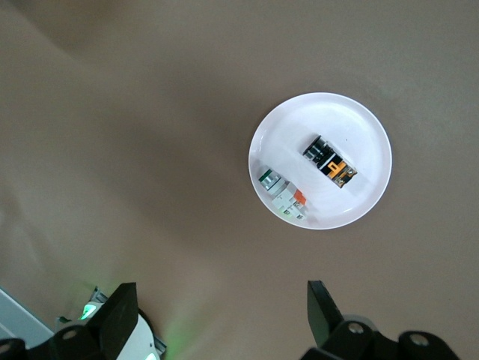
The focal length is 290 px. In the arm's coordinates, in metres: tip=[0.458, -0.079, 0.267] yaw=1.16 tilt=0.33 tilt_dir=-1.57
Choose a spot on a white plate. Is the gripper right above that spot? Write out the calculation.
White plate: at (349, 127)
Where the gripper would land: (288, 178)
Offset right in the picture: about 0.078 m
Offset up in the picture: about 0.072 m
Picture right, in the arm's axes = (cos(yaw), sin(yaw)) = (cos(1.16), sin(1.16)) = (0.399, 0.917)
Picture up, in the arm's axes = (-sin(yaw), cos(yaw)) = (-0.917, 0.399)
Move = offset right * picture right + offset up * picture up = 0.078 * (0.399, 0.917) + 0.072 * (-0.917, 0.399) = (-0.035, 0.100) m
Target = tip + move = (0.458, -0.079) + (-0.035, 0.100) = (0.423, 0.021) m
Distance to move = sqrt((-0.035)^2 + 0.100^2) = 0.106 m
Lined up (within 0.02 m)? 0.106 >= 0.02, so no
